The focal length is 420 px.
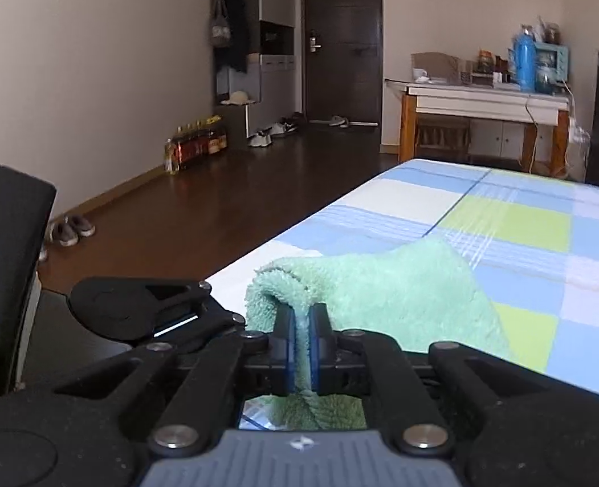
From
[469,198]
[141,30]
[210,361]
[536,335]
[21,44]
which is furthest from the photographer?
[141,30]

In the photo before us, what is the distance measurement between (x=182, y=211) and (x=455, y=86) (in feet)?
5.446

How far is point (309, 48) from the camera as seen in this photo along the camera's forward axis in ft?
14.530

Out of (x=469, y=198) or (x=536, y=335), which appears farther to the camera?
(x=469, y=198)

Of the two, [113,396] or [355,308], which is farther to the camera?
[355,308]

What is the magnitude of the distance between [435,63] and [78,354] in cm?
338.1

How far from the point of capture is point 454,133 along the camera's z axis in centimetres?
298.9

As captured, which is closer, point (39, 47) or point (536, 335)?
point (536, 335)

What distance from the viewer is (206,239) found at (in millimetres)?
2014

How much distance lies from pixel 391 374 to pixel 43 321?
13.4 cm

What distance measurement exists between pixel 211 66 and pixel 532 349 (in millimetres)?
3728

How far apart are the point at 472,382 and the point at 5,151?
2.332 m

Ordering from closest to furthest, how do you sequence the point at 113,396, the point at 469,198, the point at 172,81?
the point at 113,396, the point at 469,198, the point at 172,81

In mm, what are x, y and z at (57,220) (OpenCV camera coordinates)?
(-1417, -115, 2208)

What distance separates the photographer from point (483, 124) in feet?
9.823

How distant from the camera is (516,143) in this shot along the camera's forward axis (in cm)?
295.2

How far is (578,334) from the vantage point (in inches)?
11.32

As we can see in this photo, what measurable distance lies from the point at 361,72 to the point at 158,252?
335.2 centimetres

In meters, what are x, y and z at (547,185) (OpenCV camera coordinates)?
(0.427, -0.093, 0.638)

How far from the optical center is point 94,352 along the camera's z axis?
5.79 inches

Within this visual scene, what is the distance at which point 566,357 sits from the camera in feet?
0.874

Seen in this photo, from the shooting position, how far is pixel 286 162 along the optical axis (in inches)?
129.24

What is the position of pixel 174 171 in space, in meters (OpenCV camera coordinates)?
(-0.944, -0.536, 3.086)
